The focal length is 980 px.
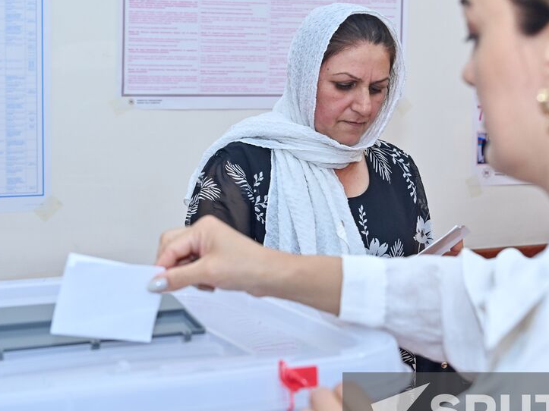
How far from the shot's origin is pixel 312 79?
191cm

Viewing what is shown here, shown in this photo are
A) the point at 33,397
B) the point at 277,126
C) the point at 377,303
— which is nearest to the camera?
the point at 33,397

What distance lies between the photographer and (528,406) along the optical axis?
721 millimetres

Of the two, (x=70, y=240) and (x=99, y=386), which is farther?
(x=70, y=240)

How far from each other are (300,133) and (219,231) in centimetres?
81

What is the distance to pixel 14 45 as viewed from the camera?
76.4 inches

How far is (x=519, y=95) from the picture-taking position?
83 cm

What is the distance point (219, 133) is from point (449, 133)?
0.59 metres

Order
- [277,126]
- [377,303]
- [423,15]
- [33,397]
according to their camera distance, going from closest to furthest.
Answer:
[33,397] < [377,303] < [277,126] < [423,15]

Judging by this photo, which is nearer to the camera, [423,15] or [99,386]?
[99,386]

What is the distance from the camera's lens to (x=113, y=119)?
80.1 inches

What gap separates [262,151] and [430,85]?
59 cm

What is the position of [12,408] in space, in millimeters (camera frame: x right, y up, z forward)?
(-223, -173, 845)

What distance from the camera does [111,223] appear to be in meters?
2.06

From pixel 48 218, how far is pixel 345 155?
0.62 meters

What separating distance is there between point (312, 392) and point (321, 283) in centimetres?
27

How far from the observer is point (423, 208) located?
207 centimetres

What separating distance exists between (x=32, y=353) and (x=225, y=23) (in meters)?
1.26

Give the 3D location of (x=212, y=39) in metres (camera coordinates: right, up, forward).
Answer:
(-0.13, 0.36, 2.11)

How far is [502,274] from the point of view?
3.27ft

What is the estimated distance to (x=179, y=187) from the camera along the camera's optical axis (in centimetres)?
210

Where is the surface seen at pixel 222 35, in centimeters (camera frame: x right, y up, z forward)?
(-11, 37, 211)

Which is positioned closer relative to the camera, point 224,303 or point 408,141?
point 224,303
